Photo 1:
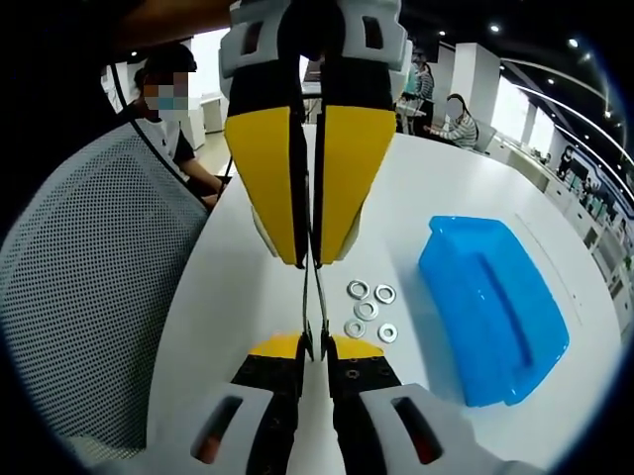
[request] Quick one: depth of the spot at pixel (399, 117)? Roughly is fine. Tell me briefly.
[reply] About 178 centimeters.
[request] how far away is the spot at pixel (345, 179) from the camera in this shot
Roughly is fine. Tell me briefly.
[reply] Close to 5 centimeters.
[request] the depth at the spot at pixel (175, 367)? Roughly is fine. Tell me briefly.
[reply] Estimated at 11 centimeters.
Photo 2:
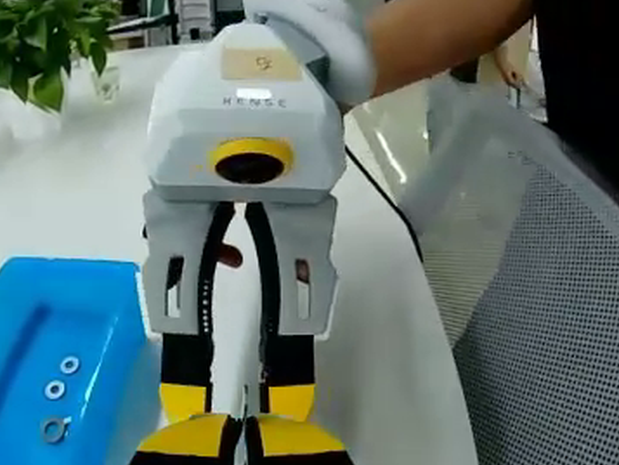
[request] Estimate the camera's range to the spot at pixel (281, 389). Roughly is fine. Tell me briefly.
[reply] About 15 centimeters from the camera.
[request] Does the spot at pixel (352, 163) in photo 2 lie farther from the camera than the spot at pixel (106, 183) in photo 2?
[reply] Yes
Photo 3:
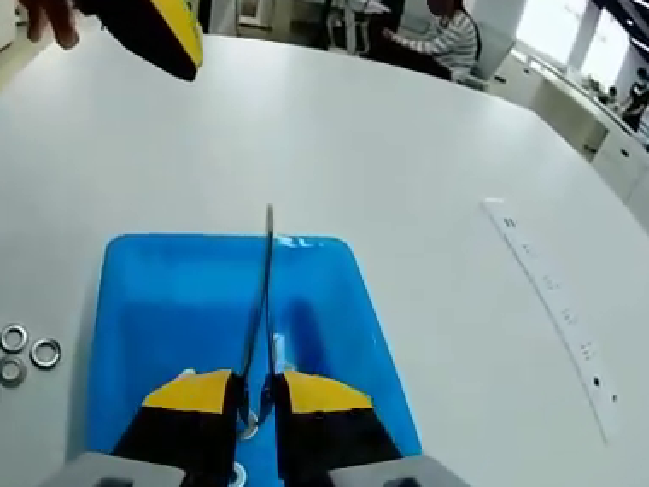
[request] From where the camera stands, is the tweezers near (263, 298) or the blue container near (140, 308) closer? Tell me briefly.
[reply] The blue container, by the look of it.
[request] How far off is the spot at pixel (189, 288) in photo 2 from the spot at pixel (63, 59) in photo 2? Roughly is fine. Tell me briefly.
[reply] Just about 58 centimeters.
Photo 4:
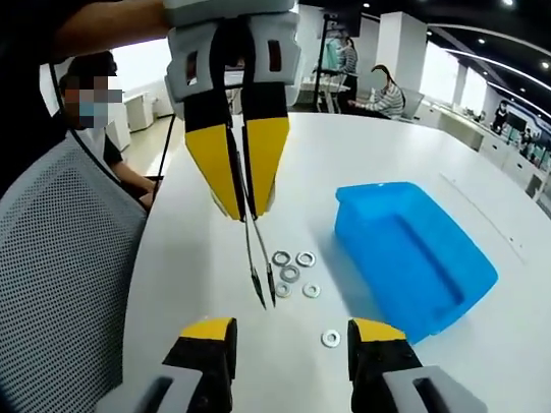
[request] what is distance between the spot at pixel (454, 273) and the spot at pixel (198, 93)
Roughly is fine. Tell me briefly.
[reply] About 28 centimeters.
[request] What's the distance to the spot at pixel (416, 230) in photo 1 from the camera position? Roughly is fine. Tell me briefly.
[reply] It's 23 centimeters away.
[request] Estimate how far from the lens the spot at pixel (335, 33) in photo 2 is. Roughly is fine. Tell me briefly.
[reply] 11 centimeters.
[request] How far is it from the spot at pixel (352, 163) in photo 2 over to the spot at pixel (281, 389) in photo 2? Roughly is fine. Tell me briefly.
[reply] 40 centimeters
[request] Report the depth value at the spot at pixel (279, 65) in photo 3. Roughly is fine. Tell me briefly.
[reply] The depth is 51 centimeters.
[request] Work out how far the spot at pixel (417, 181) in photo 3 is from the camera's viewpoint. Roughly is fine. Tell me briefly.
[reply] 37 centimeters or so.
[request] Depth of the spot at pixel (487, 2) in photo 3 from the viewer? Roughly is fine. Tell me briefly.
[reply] The depth is 304 centimeters.
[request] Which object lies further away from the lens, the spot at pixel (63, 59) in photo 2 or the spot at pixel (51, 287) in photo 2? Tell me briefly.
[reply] My answer is the spot at pixel (63, 59) in photo 2.
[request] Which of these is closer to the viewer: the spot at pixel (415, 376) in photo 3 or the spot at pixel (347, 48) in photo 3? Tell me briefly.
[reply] I'd say the spot at pixel (415, 376) in photo 3.
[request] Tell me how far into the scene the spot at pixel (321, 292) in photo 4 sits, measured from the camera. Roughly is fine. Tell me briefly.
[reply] The spot at pixel (321, 292) in photo 4 sits about 18 centimeters away.
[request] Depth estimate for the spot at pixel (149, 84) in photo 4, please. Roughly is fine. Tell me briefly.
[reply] About 326 centimeters from the camera.
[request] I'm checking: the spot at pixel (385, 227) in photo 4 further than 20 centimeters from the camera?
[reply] Yes
